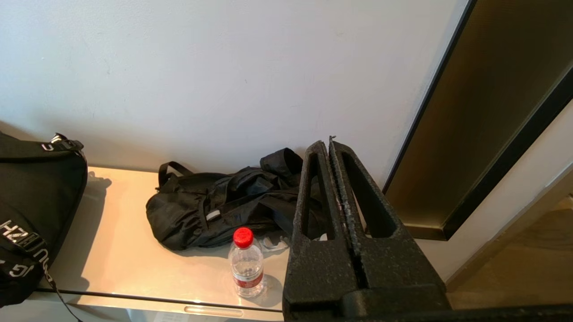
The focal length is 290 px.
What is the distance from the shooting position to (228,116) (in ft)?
2.430

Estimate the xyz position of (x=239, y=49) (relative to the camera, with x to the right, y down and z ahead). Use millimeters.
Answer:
(-104, -240, 608)

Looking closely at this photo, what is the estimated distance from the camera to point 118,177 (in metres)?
0.874

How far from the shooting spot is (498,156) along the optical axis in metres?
0.825

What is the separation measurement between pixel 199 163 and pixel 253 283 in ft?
1.407

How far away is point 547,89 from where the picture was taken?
2.154ft

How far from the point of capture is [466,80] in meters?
0.639

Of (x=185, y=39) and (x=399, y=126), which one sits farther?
(x=399, y=126)

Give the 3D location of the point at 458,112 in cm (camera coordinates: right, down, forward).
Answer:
(42.0, -12.4, 70.8)

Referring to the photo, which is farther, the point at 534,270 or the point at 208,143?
the point at 534,270

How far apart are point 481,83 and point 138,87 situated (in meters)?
0.797

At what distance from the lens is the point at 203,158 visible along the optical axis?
861 mm

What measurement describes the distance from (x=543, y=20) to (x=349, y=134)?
1.440 feet

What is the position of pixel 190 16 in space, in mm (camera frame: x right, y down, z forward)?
(-192, -289, 564)

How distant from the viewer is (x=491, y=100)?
0.680m

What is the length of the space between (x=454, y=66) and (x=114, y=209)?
920mm

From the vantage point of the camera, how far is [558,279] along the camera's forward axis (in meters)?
1.772

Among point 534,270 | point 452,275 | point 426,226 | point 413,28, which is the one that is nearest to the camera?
point 413,28

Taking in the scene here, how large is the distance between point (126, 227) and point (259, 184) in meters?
0.377

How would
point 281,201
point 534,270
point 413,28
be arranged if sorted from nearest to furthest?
point 413,28 → point 281,201 → point 534,270

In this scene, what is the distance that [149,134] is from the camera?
0.803m

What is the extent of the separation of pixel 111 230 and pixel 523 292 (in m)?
2.191
